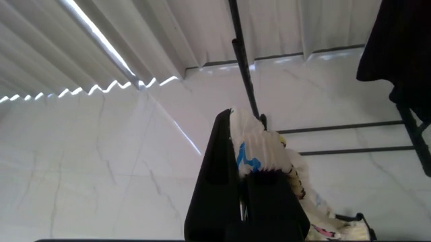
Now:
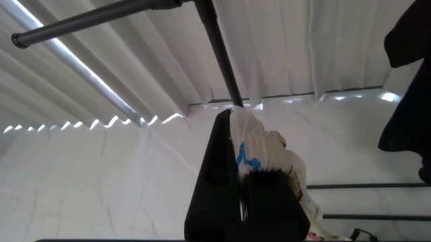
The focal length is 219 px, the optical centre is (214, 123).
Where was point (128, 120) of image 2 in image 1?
[127, 83]
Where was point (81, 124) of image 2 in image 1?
[79, 90]
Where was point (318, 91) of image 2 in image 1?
[307, 51]
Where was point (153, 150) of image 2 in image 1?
[151, 109]
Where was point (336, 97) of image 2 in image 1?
[323, 57]
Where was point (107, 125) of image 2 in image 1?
[105, 90]
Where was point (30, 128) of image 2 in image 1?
[27, 97]
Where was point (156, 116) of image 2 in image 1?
[154, 78]
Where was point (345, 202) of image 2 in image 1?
[328, 141]
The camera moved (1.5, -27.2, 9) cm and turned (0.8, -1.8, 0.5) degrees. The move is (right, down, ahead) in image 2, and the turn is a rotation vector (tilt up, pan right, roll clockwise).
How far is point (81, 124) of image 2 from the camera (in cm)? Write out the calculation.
In image 1: (79, 90)
Lens distortion: small
With the camera's turn undone = (79, 90) rotated by (-0.8, 1.8, -0.5) degrees = (88, 95)
Parallax in y = 95 - 124 = -29 px
Pixels from centre = 95 - 123 = -28 px
Depth = (focal length * move down - pixels from centre * move ahead) / parallax = (219 * (-27.2) - (-28) * 9) / (-29) = (-5956.8 - (-252)) / (-29) = -5704.8 / (-29) = 196.7 cm
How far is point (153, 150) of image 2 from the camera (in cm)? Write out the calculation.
In image 1: (151, 109)
Lens distortion: small
With the camera's turn undone = (151, 109) rotated by (-0.8, 1.8, -0.5) degrees = (158, 113)
Parallax in y = 113 - 150 = -37 px
Pixels from centre = 113 - 123 = -10 px
Depth = (focal length * move down - pixels from centre * move ahead) / parallax = (219 * (-27.2) - (-10) * 9) / (-37) = (-5956.8 - (-90)) / (-37) = -5866.8 / (-37) = 158.6 cm
